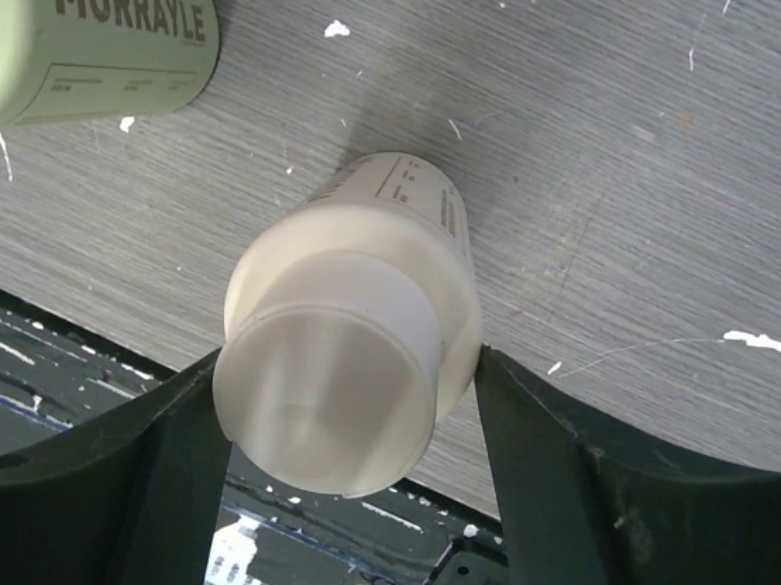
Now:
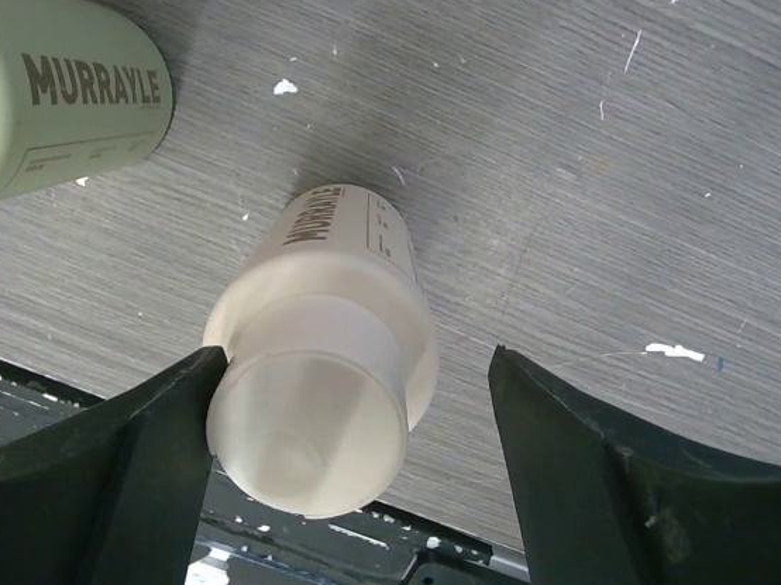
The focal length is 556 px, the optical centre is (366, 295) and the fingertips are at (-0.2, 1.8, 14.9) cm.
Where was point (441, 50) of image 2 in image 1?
out of view
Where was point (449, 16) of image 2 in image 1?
out of view
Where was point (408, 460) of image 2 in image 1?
[448, 440]
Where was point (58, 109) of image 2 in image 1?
[86, 24]
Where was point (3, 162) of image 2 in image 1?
[24, 75]
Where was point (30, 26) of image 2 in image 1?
out of view
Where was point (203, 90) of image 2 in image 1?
[251, 32]
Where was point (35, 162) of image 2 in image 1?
[61, 82]
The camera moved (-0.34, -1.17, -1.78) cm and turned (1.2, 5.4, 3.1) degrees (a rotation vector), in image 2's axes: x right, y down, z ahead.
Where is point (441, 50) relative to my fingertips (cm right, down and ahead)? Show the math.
Same point in image 1: out of view, so can't triangulate
Estimated depth ≈ 24.0 cm
Right of the camera = (x − centre x) × depth ÷ focal length = (441 − 366) × 24.0 ÷ 556 = 3.2 cm
Down from the camera = (y − centre y) × depth ÷ focal length = (50 − 295) × 24.0 ÷ 556 = -10.6 cm
Offset = (right, down, depth) − fingertips = (3.2, -10.6, 24.0) − (-0.2, 1.8, 14.9) = (3.4, -12.4, 9.1) cm
Between the fingers? no
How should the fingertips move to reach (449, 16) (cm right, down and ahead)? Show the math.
Same point in image 1: out of view, so can't triangulate
Estimated depth ≈ 23.5 cm
Right of the camera = (x − centre x) × depth ÷ focal length = (449 − 366) × 23.5 ÷ 556 = 3.5 cm
Down from the camera = (y − centre y) × depth ÷ focal length = (16 − 295) × 23.5 ÷ 556 = -11.8 cm
Offset = (right, down, depth) − fingertips = (3.5, -11.8, 23.5) − (-0.2, 1.8, 14.9) = (3.7, -13.6, 8.6) cm
Between the fingers? no
